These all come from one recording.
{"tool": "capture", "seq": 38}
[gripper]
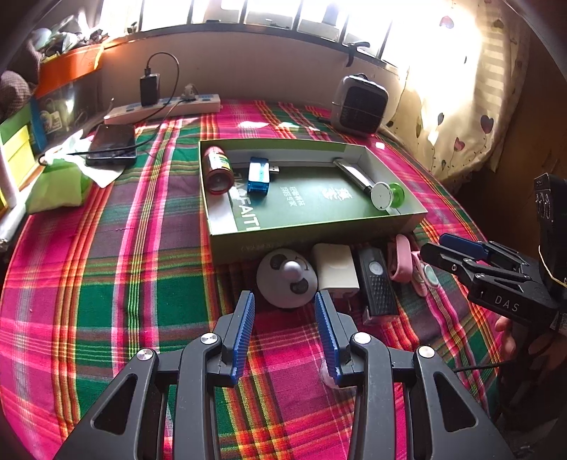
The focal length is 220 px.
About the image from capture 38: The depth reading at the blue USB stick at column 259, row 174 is 8.6 inches.
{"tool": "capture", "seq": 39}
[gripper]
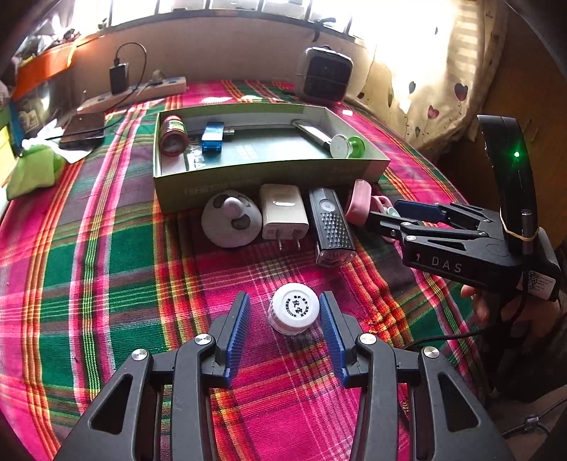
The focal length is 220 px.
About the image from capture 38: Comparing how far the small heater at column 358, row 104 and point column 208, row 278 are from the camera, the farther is the small heater at column 358, row 104.
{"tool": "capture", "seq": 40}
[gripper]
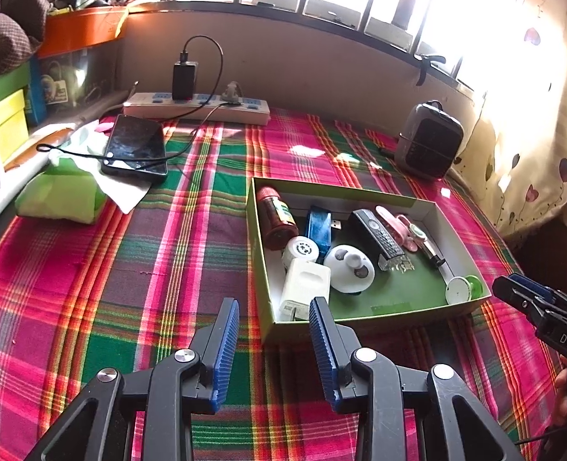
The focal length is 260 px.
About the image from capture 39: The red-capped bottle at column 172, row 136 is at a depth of 6.9 inches.
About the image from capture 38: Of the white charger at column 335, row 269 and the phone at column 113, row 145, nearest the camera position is the white charger.
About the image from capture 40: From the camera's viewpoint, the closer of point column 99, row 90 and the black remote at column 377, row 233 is the black remote at column 377, row 233.
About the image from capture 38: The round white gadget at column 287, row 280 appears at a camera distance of 5.7 inches.
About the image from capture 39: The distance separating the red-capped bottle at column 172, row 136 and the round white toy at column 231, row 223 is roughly 4.8 inches.
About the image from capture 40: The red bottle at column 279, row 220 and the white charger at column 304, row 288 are 2.3 inches apart.
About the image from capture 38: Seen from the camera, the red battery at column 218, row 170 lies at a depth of 7.4 inches.
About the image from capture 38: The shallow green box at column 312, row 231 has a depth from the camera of 6.4 inches.
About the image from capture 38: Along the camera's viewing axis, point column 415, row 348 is 5.6 inches out.
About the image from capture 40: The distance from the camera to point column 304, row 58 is 18.8 inches.
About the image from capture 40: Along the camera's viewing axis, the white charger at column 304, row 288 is 7.1 inches out.
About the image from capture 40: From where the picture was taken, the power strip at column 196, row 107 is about 14.9 inches away.
